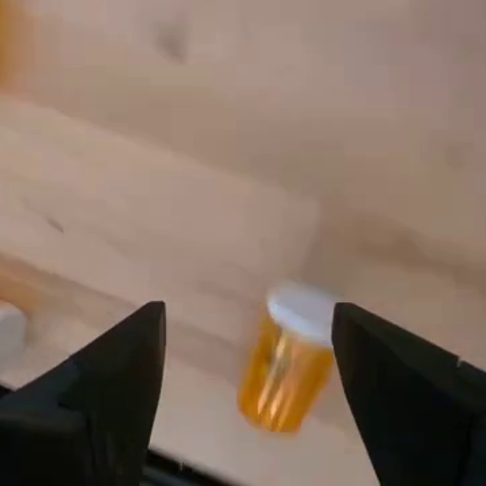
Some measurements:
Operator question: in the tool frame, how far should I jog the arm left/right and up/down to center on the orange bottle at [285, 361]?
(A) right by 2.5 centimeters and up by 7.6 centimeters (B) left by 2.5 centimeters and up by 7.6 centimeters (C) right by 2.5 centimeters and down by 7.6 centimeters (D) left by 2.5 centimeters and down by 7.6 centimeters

C

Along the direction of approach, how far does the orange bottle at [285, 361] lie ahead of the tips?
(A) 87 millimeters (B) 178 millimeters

A

